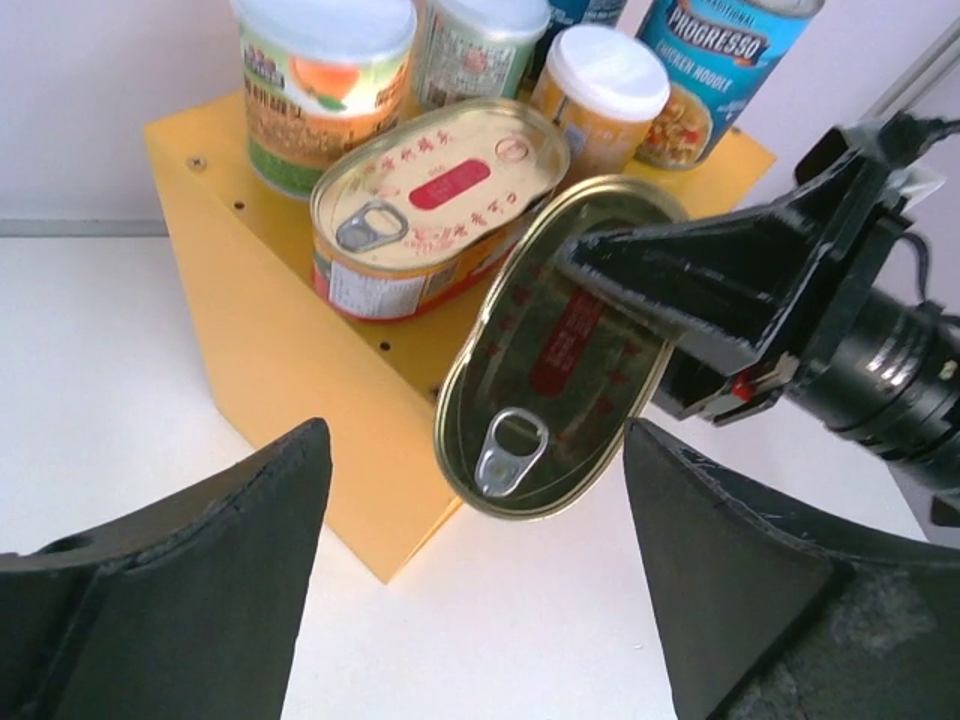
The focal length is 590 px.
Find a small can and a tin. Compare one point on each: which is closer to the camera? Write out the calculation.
Small can: pixel (417, 213), depth ≈ 25.9 cm
Tin: pixel (551, 371), depth ≈ 22.3 cm
Comparison: 22.3 < 25.9
Closer to the camera: tin
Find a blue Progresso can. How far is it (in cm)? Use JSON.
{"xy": [717, 48], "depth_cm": 31.9}
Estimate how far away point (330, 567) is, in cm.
53.8
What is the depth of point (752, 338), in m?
0.20
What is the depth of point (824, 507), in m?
0.72
